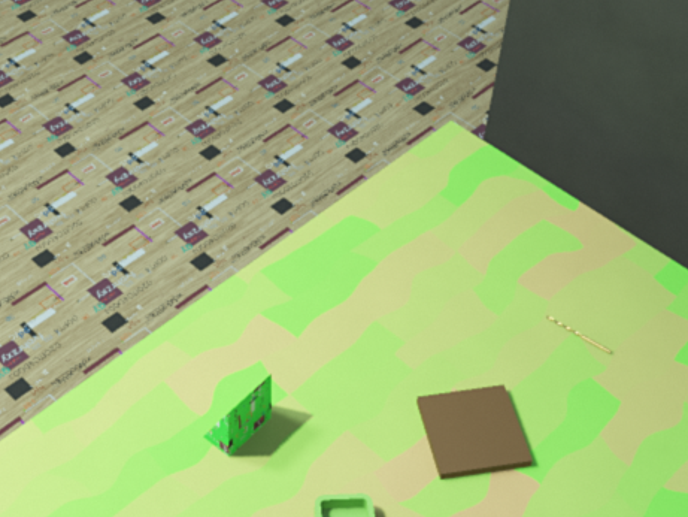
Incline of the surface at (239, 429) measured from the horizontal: 90 degrees
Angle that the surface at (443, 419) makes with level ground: 0 degrees
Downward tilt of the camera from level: 48 degrees
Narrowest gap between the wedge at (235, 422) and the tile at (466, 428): 12cm
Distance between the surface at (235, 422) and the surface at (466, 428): 19cm
